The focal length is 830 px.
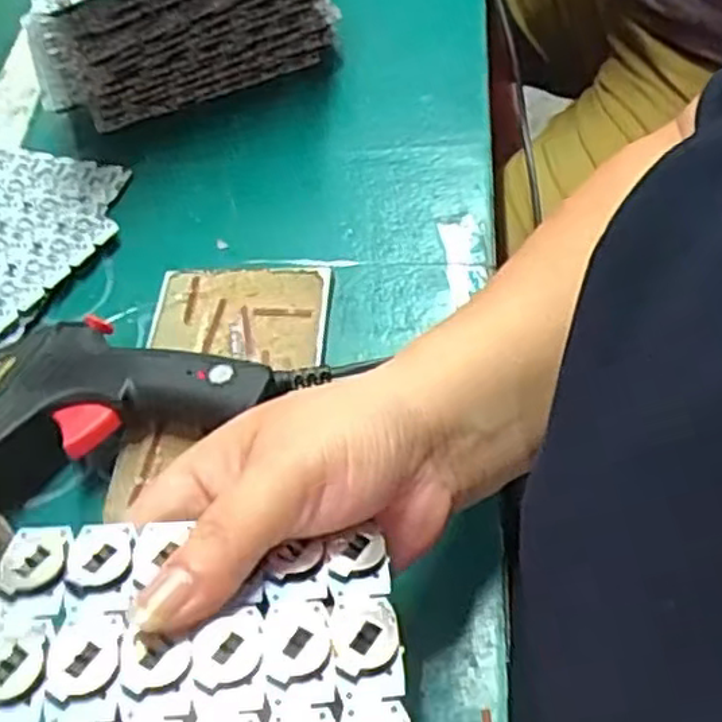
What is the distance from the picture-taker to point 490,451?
11.38 inches

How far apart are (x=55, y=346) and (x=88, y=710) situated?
22.5 centimetres

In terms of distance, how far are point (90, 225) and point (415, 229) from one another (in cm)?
18.3

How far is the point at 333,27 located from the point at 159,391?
0.958 feet

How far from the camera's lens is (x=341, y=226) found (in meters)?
0.458

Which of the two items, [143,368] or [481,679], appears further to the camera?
[143,368]

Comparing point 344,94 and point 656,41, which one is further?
point 656,41

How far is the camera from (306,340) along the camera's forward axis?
1.345 feet

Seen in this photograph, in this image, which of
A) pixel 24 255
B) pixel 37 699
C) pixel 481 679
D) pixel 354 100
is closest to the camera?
pixel 37 699

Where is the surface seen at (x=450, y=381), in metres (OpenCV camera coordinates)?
(0.030, 0.007, 0.279)

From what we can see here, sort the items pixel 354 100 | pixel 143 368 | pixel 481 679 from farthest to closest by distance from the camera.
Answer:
pixel 354 100, pixel 143 368, pixel 481 679

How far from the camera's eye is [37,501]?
39.2 centimetres

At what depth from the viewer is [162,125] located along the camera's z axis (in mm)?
523

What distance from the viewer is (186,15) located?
473 millimetres

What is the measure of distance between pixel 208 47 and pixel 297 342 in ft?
0.692

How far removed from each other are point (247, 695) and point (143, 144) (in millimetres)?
388

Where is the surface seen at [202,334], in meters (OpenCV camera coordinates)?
(-0.079, -0.014, 0.418)

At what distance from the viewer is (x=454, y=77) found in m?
0.526

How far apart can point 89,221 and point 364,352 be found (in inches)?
7.25

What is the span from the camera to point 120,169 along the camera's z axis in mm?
499

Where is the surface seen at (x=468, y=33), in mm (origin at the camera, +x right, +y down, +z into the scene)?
(74, -225, 559)

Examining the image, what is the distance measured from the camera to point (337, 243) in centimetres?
45.3

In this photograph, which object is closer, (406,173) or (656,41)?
(406,173)
